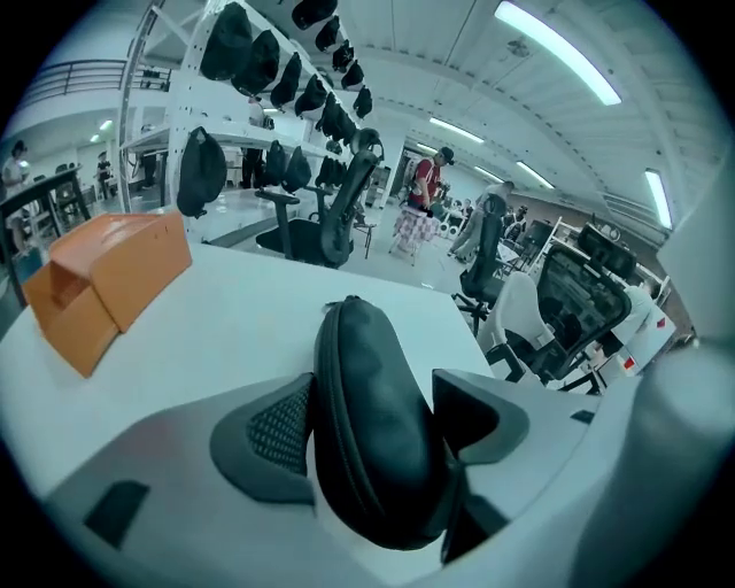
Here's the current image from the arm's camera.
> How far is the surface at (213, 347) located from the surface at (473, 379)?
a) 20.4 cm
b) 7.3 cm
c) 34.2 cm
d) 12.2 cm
a
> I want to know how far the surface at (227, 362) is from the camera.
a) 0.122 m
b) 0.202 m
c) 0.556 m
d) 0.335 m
a
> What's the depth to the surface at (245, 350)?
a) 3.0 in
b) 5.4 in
b
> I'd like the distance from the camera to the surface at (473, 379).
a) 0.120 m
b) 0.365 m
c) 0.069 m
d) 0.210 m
c
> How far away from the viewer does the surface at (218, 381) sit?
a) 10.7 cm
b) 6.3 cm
a
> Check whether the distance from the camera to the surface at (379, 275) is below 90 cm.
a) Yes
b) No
b
